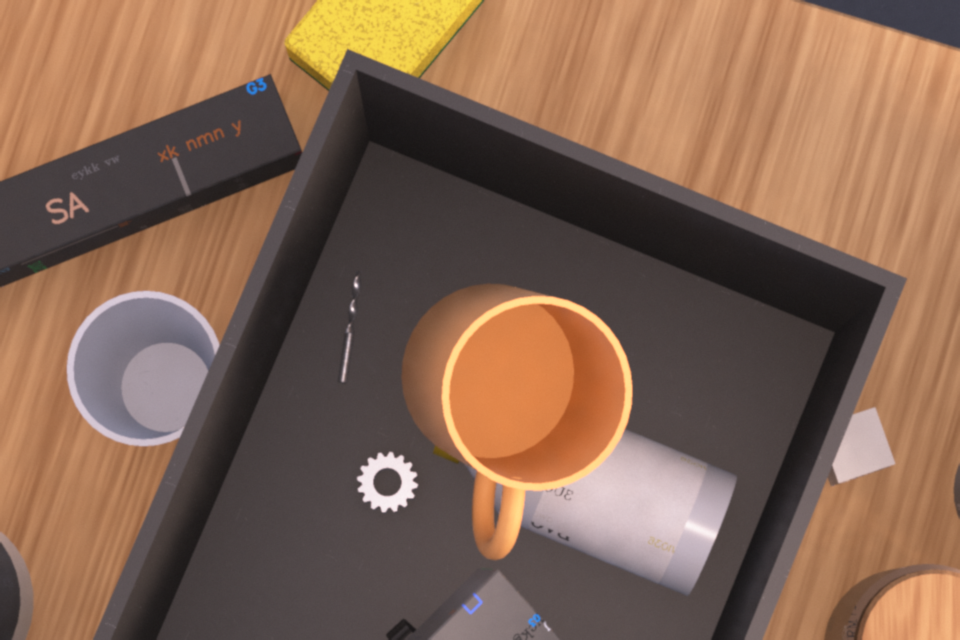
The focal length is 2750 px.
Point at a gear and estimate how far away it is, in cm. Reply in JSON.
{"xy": [387, 465], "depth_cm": 131.9}
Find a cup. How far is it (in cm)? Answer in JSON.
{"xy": [140, 366], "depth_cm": 133.7}
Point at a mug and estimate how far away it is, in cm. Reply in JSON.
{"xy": [516, 395], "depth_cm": 126.5}
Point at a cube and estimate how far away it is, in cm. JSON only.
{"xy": [861, 449], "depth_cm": 130.9}
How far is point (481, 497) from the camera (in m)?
1.241
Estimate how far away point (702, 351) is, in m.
1.340
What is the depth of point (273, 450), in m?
1.334
